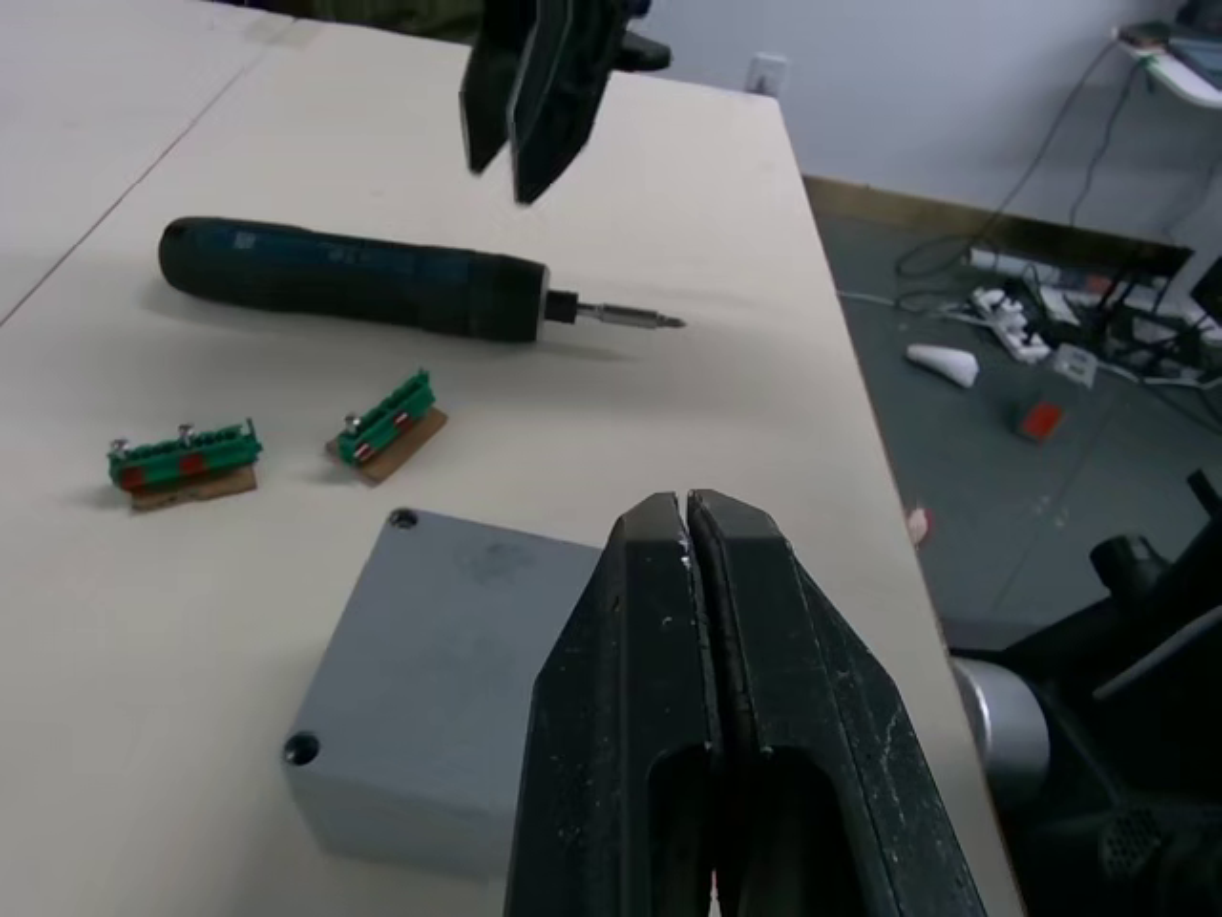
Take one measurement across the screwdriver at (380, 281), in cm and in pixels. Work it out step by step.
True span ≈ 23.8 cm
Edges: (158, 251), (684, 324)
Span in the image = √((684 - 158)² + (324 - 251)²) = 531 px
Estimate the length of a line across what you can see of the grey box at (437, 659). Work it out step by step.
True span ≈ 8.9 cm
Edges: (379, 859), (478, 524)
Span in the image = √((478 - 379)² + (859 - 524)²) = 349 px
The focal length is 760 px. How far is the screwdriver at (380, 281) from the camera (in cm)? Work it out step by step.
Depth = focal length · true span / span in the image = 760 · 23.8 / 531 = 34.1 cm
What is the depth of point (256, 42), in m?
0.56
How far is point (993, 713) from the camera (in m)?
0.37
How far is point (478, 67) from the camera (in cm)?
28.3
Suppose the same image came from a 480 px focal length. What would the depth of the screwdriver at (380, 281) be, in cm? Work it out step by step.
Depth = focal length · true span / span in the image = 480 · 23.8 / 531 = 21.5 cm
